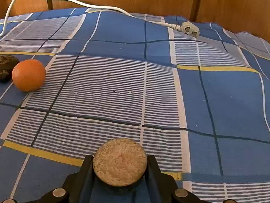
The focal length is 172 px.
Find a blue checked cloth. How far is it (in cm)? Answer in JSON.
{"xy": [207, 101], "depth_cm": 18.0}
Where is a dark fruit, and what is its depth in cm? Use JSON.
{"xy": [2, 71], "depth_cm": 18.0}
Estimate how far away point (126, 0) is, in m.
0.351
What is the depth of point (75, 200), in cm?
7.2
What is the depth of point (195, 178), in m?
0.122
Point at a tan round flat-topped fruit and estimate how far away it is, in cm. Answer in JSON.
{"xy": [120, 165], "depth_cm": 10.4}
